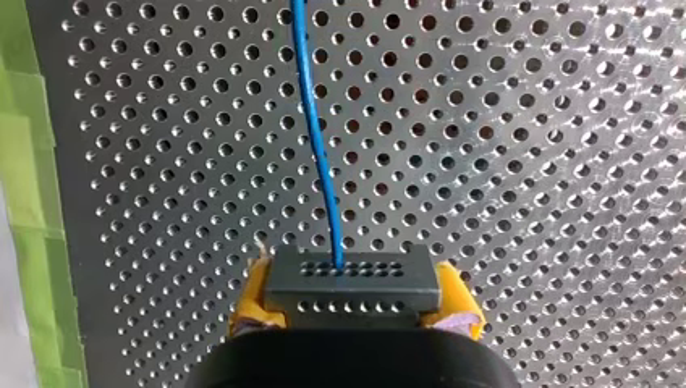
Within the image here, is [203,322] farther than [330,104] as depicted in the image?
Yes

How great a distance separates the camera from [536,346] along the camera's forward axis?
0.350 m

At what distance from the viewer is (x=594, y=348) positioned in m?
0.347

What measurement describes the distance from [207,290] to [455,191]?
7.45 inches

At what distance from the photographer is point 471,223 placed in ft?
1.047

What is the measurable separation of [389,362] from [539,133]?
0.818 feet

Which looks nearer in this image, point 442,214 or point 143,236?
point 442,214

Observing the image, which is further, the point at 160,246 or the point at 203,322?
the point at 203,322

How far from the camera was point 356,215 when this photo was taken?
0.321m

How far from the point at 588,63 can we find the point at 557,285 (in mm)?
146

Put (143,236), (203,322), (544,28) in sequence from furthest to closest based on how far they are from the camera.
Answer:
(203,322), (143,236), (544,28)

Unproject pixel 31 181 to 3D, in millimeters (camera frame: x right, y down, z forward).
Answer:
(-212, -18, 331)

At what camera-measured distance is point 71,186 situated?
33.0cm

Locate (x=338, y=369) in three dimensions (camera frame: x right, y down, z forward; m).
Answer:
(-0.001, 0.025, 0.075)

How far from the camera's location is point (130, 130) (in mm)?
310

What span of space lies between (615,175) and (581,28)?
0.303 ft

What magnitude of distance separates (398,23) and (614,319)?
0.806 feet

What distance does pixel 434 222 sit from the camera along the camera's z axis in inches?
12.55

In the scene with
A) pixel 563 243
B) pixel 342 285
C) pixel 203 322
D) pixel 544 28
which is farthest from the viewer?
pixel 203 322

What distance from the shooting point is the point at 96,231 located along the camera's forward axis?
1.123ft

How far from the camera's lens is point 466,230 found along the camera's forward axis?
0.319 m

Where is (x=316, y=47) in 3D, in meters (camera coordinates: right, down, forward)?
(-0.017, -0.092, 0.281)

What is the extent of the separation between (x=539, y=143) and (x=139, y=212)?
263mm
